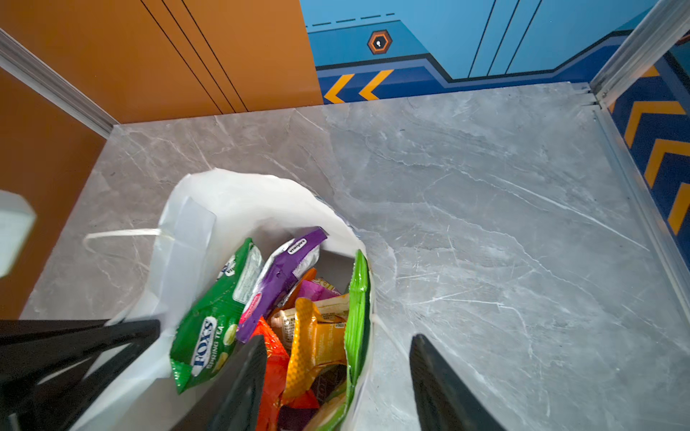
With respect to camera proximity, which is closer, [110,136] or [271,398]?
[271,398]

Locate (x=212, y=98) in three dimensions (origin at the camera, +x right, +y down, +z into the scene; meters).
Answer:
(-0.307, -0.255, 0.599)

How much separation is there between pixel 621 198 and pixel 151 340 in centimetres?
64.0

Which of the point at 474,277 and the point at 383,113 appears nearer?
the point at 474,277

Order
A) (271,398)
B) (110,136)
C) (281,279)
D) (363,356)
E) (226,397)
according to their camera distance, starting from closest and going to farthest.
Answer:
(226,397) < (363,356) < (271,398) < (281,279) < (110,136)

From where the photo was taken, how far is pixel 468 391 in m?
0.066

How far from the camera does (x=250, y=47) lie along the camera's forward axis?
48.7cm

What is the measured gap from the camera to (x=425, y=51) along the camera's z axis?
0.477 meters

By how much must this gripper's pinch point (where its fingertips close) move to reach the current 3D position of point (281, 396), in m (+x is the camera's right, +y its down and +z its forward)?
(-0.043, 0.089, 0.098)

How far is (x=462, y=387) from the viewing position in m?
0.067

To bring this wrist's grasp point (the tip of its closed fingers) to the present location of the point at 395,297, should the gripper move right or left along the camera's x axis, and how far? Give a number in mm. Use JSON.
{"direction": "right", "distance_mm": 94}

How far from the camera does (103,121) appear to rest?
66.3 centimetres

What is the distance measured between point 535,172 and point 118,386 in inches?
23.32

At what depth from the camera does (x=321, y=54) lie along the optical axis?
19.30 inches

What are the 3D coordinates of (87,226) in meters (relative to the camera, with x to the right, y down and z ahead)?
(-0.556, 0.038, 0.542)

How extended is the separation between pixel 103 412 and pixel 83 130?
0.764 metres

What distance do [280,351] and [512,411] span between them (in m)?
0.317

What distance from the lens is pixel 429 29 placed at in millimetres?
442

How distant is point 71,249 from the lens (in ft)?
1.719

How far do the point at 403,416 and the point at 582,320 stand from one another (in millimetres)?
278

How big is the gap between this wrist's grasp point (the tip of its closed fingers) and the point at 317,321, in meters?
0.131

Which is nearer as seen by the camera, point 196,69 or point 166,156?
point 196,69

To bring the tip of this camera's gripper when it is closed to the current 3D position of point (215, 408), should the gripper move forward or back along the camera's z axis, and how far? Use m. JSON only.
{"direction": "back", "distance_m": 0.033}

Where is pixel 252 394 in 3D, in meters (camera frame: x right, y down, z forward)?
(-0.028, 0.059, 0.082)

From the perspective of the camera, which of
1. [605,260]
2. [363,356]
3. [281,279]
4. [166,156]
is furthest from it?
[166,156]

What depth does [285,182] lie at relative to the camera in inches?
7.30

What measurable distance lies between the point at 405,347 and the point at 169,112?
2.465ft
